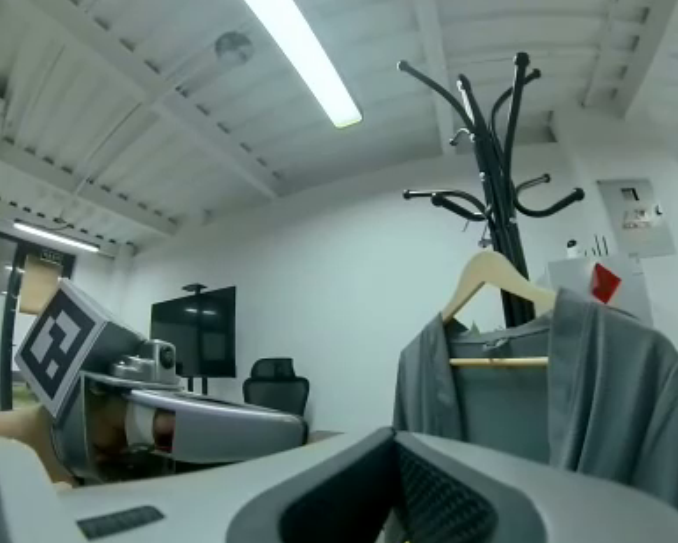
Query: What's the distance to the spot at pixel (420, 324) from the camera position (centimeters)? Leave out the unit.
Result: 169.4
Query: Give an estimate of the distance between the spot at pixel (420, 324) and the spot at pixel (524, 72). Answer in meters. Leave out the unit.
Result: 1.596
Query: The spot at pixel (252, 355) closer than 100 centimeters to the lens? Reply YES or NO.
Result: NO
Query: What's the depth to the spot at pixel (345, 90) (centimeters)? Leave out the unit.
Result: 130.7
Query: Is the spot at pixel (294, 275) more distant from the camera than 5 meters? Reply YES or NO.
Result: NO
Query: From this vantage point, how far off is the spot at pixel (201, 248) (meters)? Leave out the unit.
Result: 3.009
